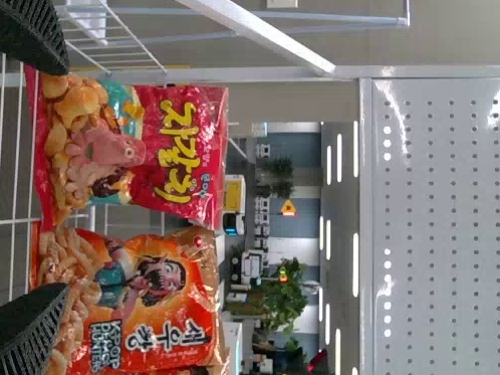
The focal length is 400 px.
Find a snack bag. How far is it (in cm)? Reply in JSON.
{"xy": [115, 144], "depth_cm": 40.2}
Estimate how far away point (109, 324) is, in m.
0.401
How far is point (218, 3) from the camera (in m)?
0.317
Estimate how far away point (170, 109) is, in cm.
45.1
